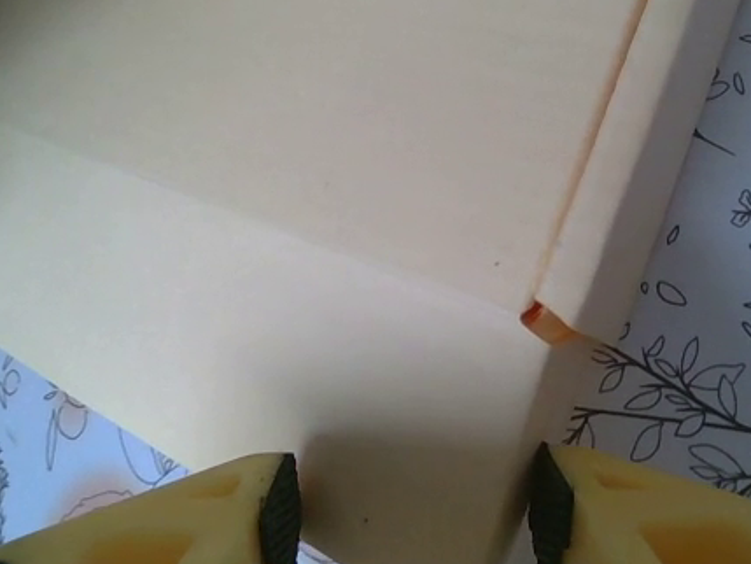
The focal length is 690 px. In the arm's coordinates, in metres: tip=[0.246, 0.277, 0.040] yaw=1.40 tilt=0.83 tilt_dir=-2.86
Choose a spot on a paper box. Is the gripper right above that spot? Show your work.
Paper box: pixel (315, 90)
Where the gripper would land: (416, 482)
Offset right in the picture ≈ -0.010 m
Offset up in the picture ≈ 0.057 m
Picture right, in the arm's axes = (cos(yaw), sin(yaw)) = (cos(1.40), sin(1.40)) = (0.170, 0.985)
Picture up, in the arm's axes = (-sin(yaw), cos(yaw)) = (-0.985, 0.170)
Move = offset right * picture right + offset up * picture up = -0.010 * (0.170, 0.985) + 0.057 * (-0.985, 0.170) = (-0.058, 0.000) m
Goal = tip + move = (0.246, 0.277) + (-0.058, 0.000) = (0.188, 0.277) m
Length of the move = sqrt((-0.058)^2 + 0.000^2) = 0.058 m
Lined up (within 0.02 m)? 0.058 >= 0.02, so no
